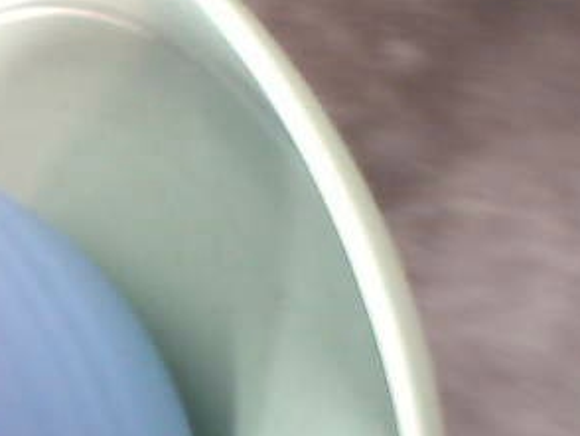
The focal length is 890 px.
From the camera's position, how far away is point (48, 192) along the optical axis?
169mm

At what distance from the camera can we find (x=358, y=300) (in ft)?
0.44

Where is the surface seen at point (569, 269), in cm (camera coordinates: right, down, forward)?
(5.9, 1.1, 18.2)

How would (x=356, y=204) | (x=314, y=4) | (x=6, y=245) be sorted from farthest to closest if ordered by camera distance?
1. (x=314, y=4)
2. (x=6, y=245)
3. (x=356, y=204)

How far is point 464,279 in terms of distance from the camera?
7.72 inches

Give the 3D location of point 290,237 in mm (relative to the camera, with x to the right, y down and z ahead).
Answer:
(0, 3, 139)

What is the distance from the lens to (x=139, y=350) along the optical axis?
140 mm

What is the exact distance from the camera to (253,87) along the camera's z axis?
13.8cm

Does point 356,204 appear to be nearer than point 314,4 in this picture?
Yes

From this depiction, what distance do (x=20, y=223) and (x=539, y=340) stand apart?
0.11m

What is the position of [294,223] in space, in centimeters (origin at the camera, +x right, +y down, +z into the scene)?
(0.1, 0.1, 13.8)

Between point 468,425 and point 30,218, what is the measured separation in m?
0.11

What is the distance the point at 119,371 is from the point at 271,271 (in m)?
0.03

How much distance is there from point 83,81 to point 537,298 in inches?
3.91

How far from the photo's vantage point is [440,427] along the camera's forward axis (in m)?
0.10

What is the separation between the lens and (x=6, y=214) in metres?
0.14

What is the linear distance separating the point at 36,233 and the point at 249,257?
31 mm

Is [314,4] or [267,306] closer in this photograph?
[267,306]

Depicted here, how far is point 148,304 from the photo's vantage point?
0.520 ft

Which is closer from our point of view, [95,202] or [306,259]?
[306,259]

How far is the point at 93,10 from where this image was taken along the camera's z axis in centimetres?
15.5

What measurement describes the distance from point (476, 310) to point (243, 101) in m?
0.08

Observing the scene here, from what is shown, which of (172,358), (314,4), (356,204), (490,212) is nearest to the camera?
(356,204)
